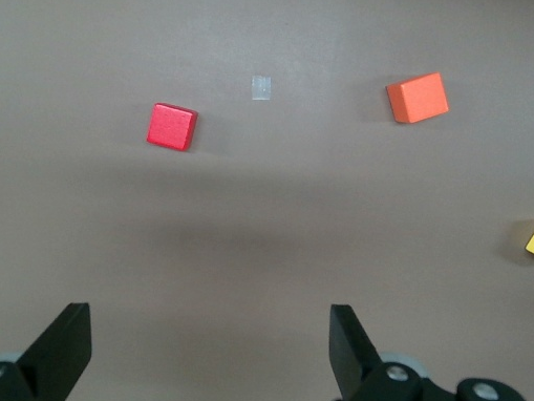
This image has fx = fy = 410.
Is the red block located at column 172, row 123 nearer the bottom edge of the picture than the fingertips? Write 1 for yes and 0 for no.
0.

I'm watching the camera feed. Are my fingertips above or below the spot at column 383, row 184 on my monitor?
Below.

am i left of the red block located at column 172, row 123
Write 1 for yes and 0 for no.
0

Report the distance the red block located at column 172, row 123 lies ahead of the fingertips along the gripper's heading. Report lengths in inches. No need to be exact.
13in forward.

